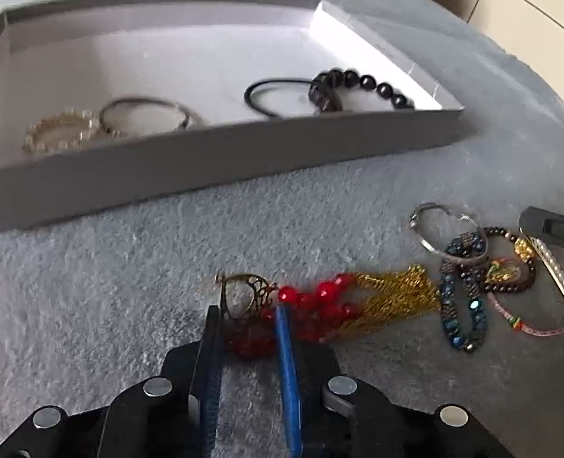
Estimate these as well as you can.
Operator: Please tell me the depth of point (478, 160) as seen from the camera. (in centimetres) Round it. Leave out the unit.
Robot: 27
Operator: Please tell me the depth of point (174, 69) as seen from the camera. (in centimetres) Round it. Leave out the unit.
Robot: 22
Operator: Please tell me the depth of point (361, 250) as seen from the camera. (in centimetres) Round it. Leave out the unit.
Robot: 17
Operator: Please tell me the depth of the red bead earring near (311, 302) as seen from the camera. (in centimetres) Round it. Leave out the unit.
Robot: 14
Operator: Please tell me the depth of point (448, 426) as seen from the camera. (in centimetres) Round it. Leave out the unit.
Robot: 6
